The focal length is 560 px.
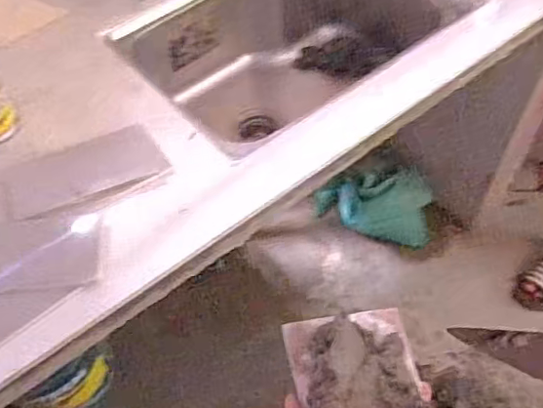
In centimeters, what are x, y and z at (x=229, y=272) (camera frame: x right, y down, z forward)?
(-13.3, 21.7, 174.9)

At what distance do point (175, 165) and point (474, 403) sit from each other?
1.005 metres

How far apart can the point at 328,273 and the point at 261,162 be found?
88.6cm

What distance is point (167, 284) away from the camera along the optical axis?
0.762m

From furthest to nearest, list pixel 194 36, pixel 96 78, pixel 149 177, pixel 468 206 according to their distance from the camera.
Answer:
pixel 468 206 > pixel 194 36 > pixel 96 78 > pixel 149 177

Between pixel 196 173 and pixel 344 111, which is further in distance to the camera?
pixel 344 111

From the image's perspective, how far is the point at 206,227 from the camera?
2.548 feet

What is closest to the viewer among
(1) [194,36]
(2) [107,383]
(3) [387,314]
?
(3) [387,314]

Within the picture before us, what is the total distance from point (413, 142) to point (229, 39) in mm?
660

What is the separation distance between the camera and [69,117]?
86.6cm

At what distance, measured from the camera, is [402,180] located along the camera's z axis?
1635 mm

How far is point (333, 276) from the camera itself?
165.9cm

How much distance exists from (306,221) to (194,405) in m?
0.646

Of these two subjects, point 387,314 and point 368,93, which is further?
point 368,93

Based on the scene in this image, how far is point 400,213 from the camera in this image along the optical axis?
1660 mm

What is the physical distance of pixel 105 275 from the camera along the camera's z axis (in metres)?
0.688

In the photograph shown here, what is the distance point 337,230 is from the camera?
67.82 inches

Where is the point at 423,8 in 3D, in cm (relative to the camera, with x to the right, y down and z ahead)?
(29.1, -37.5, 113.7)

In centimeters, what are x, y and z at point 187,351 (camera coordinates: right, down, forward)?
(-25.3, 44.4, 165.1)

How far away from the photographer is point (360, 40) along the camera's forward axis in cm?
122.0

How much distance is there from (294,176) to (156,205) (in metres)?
0.219

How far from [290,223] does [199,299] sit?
1.192 ft

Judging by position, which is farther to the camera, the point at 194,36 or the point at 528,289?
the point at 528,289
